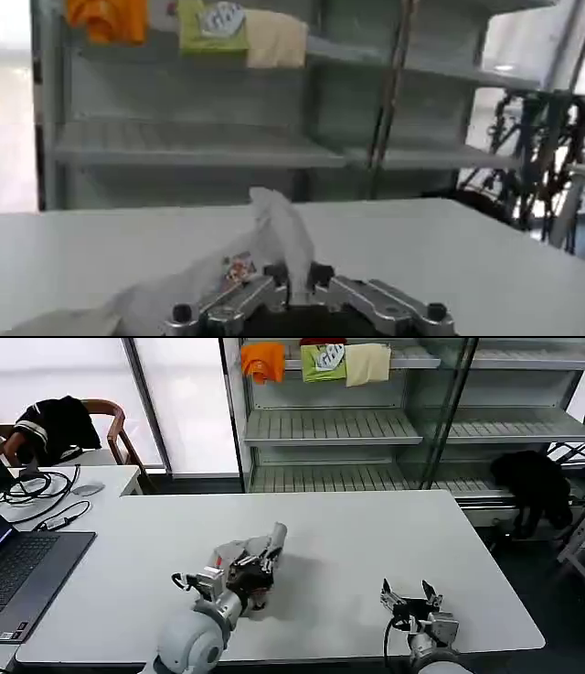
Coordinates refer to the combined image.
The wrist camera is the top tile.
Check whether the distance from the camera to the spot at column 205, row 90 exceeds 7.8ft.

no

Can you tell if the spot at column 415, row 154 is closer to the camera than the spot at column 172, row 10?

no

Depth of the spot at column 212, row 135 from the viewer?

4.4ft

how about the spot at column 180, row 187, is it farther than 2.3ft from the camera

yes

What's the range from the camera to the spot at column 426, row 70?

4.7ft

